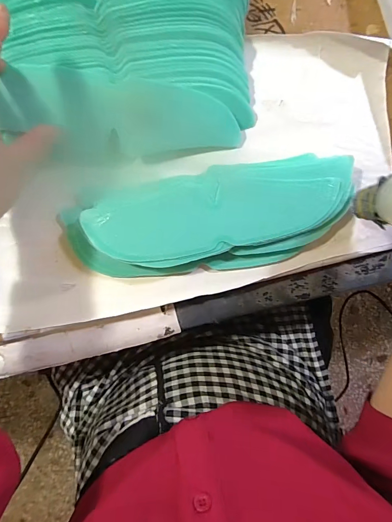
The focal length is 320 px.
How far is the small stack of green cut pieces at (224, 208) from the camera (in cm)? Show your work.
Edges: (64, 232), (353, 195)
Real size ≈ 29.0 cm
Apparent size = √((353 - 64)² + (232 - 195)²) = 291 px
Distance = focal length × real size / apparent size = 320 × 29.0 / 291 = 31.9 cm
